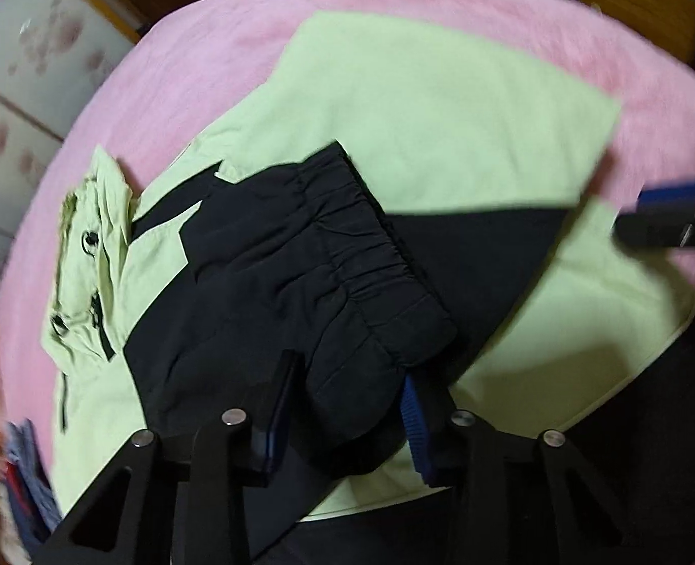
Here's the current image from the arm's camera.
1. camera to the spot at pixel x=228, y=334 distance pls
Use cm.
14.1
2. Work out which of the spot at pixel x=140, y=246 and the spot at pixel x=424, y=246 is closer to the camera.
spot at pixel x=424, y=246
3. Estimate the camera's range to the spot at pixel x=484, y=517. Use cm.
4.2
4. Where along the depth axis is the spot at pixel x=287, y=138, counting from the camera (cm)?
17.5
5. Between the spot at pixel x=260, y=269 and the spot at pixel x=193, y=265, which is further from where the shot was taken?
spot at pixel x=193, y=265
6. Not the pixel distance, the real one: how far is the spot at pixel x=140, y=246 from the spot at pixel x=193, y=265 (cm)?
10.4
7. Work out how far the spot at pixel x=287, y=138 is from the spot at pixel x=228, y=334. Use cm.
12.0
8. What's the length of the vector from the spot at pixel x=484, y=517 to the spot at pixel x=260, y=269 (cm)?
12.5
